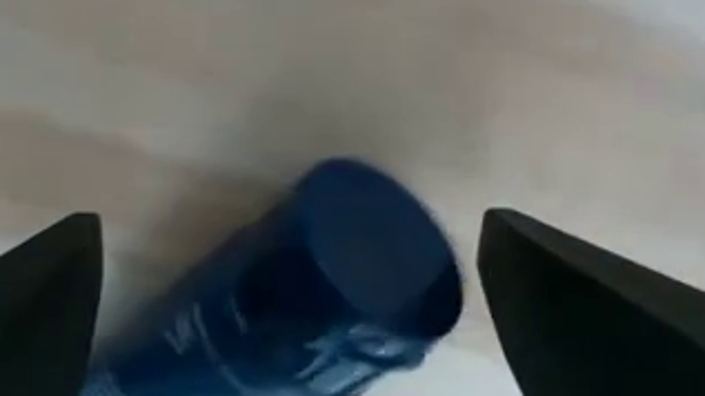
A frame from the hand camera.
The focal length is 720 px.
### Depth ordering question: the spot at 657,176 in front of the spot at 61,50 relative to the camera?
No

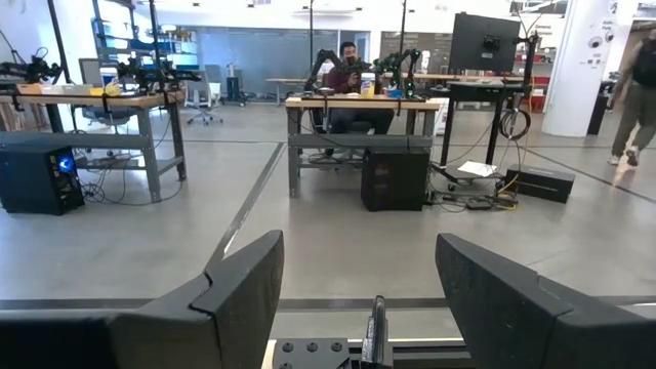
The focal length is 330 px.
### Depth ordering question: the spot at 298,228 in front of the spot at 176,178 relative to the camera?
Yes

